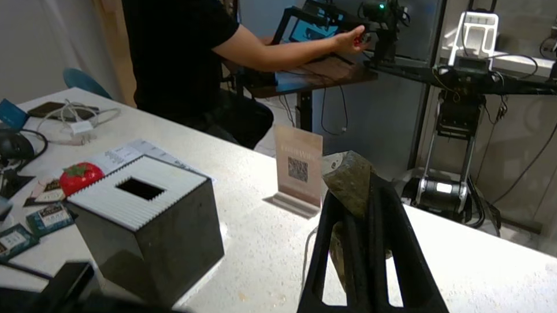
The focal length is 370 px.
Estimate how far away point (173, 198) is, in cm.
48.0
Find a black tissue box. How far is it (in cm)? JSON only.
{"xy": [143, 230], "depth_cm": 44.0}
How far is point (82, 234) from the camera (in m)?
0.510
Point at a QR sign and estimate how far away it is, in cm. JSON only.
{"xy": [299, 166], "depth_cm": 66.9}
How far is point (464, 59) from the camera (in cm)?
137.4
